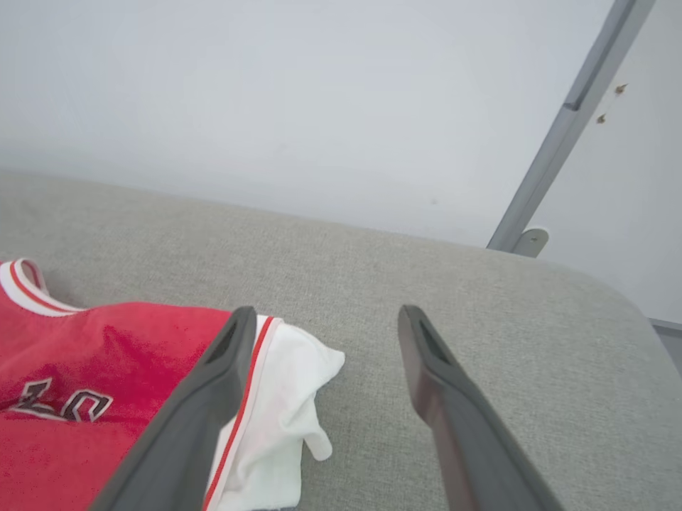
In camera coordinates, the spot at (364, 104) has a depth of 0.438 metres.
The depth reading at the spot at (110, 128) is 0.490 metres.
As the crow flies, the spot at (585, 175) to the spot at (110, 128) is 0.700 metres.
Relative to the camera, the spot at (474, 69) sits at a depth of 0.399 metres.
